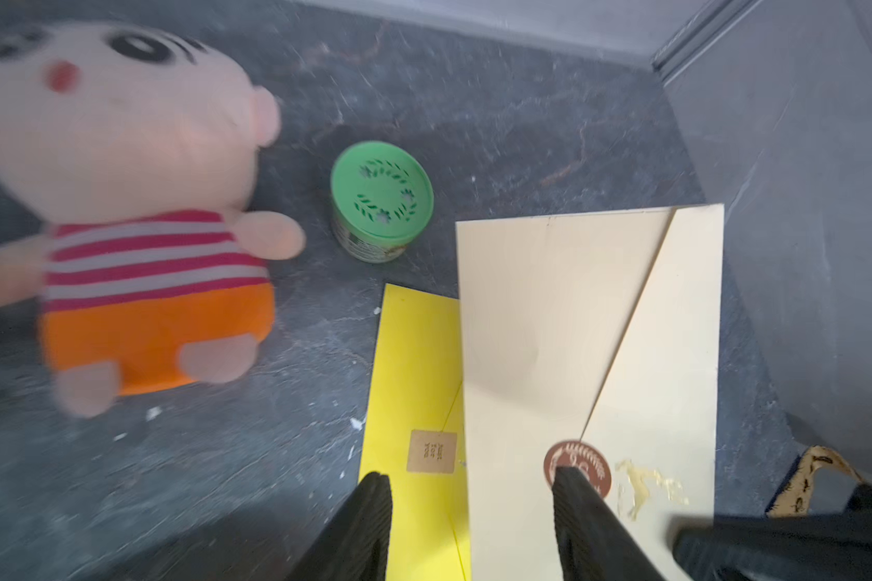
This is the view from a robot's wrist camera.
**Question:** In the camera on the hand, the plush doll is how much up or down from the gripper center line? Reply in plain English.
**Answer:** In the gripper's frame, the plush doll sits relative to its pointing line, up or down, at 4.6 centimetres up.

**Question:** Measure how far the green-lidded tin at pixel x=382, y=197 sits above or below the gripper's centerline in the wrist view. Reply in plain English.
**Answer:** In the gripper frame, the vertical correction needed to align with the green-lidded tin is 3.7 centimetres up.

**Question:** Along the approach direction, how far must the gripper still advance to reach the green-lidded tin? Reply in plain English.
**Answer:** Along where the gripper points, the separation between its tips and the green-lidded tin is 17.8 centimetres.

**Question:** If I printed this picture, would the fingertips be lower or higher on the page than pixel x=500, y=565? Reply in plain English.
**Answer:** In the picture, the fingertips appear higher than pixel x=500, y=565.

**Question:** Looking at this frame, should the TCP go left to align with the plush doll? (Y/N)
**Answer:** Y

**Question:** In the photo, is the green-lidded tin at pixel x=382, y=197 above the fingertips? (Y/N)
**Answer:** Y.

